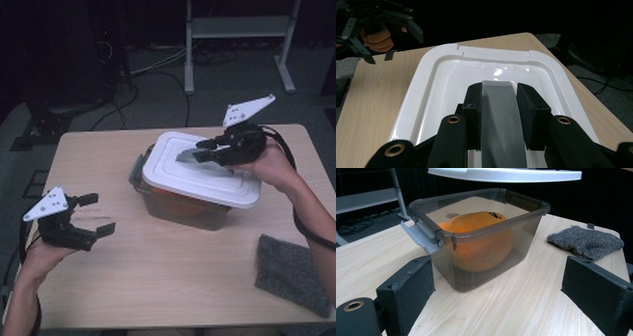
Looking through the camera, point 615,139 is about 32.1 centimeters away.
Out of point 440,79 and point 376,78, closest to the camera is point 440,79.
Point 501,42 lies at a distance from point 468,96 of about 49.7 centimeters.
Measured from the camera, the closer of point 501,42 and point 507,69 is point 507,69.
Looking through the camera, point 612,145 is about 31.3 centimeters away.
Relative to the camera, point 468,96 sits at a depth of 8.3 centimeters.
